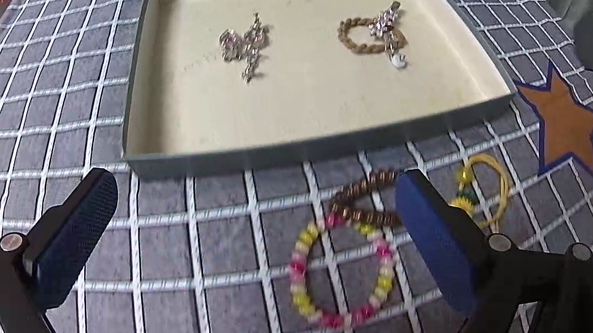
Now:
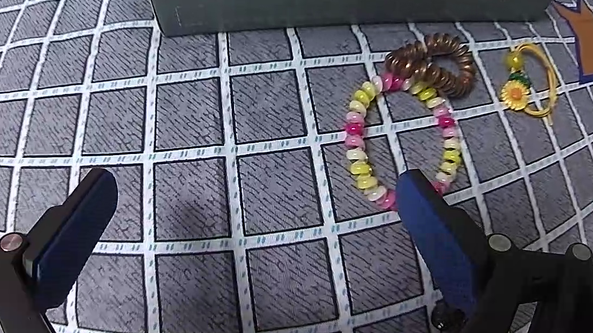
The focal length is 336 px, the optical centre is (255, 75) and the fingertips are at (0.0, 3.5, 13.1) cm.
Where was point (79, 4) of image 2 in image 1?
[67, 140]
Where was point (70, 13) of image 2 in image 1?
[61, 149]
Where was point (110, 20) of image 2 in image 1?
[95, 161]
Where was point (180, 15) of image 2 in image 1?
[152, 171]
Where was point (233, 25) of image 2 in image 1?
[198, 170]
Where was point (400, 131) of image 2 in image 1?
[340, 261]
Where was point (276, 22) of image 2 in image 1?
[235, 166]
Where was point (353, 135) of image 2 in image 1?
[296, 273]
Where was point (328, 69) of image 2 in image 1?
[279, 211]
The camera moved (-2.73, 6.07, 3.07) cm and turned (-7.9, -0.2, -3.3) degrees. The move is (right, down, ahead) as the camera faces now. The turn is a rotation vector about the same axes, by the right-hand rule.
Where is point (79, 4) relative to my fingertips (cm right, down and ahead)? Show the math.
Match in image 1: (67, 140)
Lens distortion: too large to triangulate
Depth ≈ 21.1 cm
Right of the camera ≈ -12.6 cm
Down from the camera ≈ -5.1 cm
From the fingertips = (right, down, depth) − fingertips = (-12.6, -5.1, 21.1) − (0.0, 3.5, 13.1) = (-12.6, -8.6, 8.0) cm
Would the fingertips close on that exact spot? no
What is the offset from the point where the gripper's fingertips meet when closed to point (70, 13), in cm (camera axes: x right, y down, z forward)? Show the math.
Match in image 1: (61, 149)
Lens distortion: too large to triangulate
Depth ≈ 20.6 cm
Right of the camera ≈ -12.9 cm
Down from the camera ≈ -4.3 cm
From the fingertips = (right, down, depth) − fingertips = (-12.9, -4.3, 20.6) − (0.0, 3.5, 13.1) = (-12.9, -7.8, 7.5) cm
Would the fingertips close on that exact spot? no
